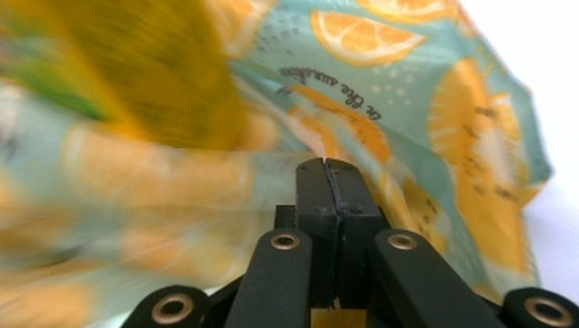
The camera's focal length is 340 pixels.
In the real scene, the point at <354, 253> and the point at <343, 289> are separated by 9 mm, point to point.
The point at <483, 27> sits 178 mm from the camera.
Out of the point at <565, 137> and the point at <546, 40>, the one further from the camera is the point at <546, 40>.
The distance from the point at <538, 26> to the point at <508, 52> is 27 mm.
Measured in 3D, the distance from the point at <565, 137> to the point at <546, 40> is 61 mm.
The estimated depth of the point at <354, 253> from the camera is 79 mm.
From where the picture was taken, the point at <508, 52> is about 166 mm away.
